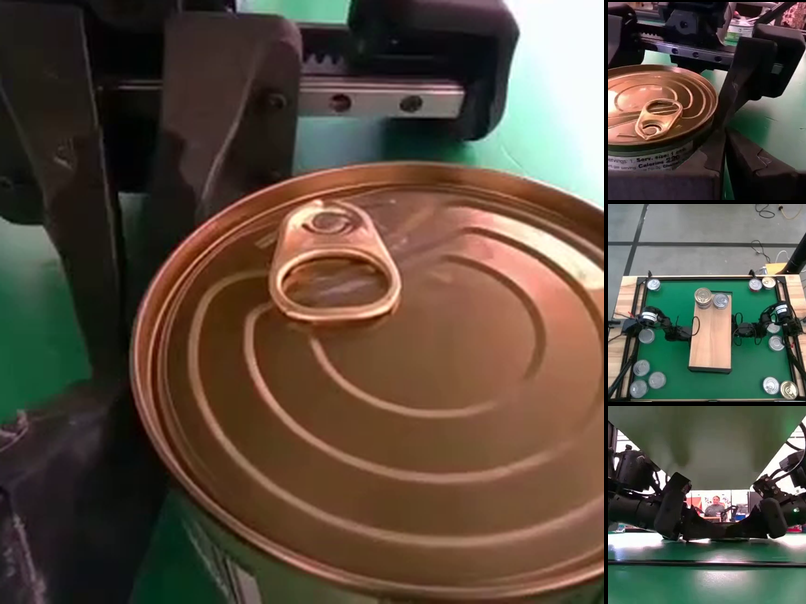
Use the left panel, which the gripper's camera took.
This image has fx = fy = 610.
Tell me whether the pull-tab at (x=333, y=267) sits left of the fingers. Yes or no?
Yes

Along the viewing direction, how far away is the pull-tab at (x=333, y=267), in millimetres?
96

